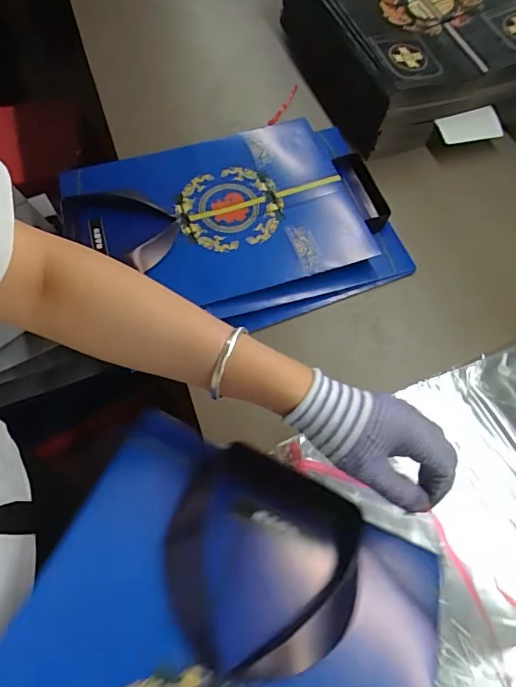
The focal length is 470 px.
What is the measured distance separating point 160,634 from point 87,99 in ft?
3.54

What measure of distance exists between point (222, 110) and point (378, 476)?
3.877 feet

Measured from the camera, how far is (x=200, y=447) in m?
0.42

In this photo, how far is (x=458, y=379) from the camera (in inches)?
22.80

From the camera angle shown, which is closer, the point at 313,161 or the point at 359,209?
the point at 359,209

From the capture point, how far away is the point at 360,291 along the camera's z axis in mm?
629

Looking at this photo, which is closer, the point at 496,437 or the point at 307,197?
the point at 496,437

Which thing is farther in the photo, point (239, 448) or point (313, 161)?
point (313, 161)

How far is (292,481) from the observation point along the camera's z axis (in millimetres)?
414

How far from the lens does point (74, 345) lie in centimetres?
36.4

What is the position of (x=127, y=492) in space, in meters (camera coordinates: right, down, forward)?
(-0.104, 0.117, 0.387)

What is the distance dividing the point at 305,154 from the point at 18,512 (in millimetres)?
611

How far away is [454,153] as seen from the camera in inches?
27.75

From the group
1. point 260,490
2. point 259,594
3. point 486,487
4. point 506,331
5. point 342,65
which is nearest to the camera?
point 259,594

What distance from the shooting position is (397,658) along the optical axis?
0.37m

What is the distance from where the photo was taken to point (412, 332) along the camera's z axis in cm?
61.8

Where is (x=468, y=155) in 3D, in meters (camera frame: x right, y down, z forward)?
(0.322, -0.289, 0.709)

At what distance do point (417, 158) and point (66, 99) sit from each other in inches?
33.96

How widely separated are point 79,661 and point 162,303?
240 millimetres

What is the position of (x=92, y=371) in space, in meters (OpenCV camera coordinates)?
(-0.257, 0.042, 0.737)

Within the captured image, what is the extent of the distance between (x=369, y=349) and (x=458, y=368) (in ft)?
0.35

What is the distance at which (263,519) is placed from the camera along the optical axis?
1.324 ft

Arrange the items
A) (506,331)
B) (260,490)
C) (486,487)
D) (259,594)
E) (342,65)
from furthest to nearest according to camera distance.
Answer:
1. (342,65)
2. (506,331)
3. (486,487)
4. (260,490)
5. (259,594)
